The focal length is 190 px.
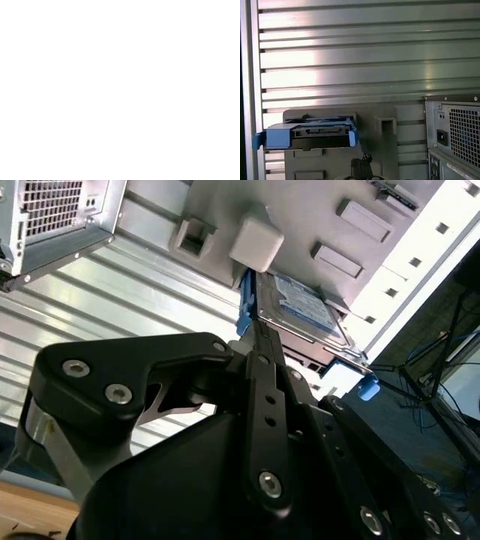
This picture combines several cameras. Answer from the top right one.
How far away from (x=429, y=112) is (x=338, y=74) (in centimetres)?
19.0

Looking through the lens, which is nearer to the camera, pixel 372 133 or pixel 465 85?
pixel 372 133

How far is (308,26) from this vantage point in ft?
1.199

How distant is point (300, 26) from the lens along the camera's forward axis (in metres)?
0.364

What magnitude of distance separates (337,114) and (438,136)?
0.189 m

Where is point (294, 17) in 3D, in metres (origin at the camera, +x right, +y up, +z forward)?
(-0.130, 0.145, 0.364)

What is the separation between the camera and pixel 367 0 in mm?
375

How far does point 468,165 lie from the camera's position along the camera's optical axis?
0.857ft

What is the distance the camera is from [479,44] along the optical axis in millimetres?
390

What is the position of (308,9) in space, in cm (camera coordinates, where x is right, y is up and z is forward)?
(-10.3, 16.2, 36.8)

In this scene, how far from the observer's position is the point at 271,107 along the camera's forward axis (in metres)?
0.354

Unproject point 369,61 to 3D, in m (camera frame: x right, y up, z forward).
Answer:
(0.020, 0.056, 0.371)

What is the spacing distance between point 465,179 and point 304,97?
0.292m

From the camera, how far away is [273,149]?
0.201m

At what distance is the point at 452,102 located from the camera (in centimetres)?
29.2

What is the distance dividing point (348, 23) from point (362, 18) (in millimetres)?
29

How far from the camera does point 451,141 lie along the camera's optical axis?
0.304 meters

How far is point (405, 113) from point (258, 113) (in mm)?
291

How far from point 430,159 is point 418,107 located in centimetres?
9.9

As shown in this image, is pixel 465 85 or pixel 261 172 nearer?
pixel 261 172

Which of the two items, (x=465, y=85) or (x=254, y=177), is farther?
(x=465, y=85)
